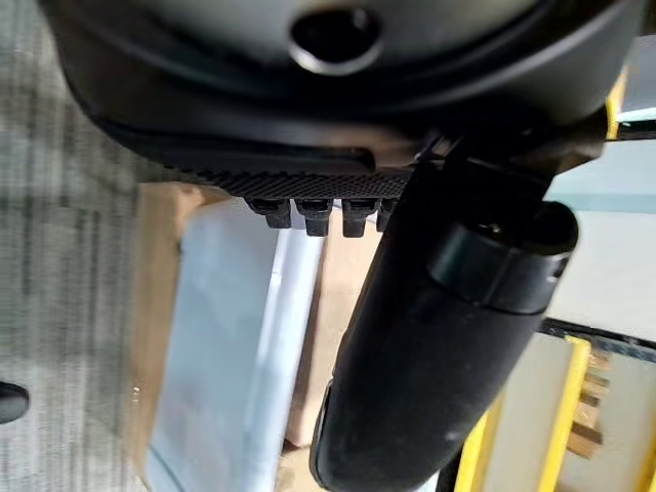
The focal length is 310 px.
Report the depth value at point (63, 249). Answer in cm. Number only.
45.6

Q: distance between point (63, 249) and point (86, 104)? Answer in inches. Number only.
21.4

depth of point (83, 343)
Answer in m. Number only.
0.494

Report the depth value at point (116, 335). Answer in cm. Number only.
52.2

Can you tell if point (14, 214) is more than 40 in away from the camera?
no

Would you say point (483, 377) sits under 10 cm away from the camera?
yes

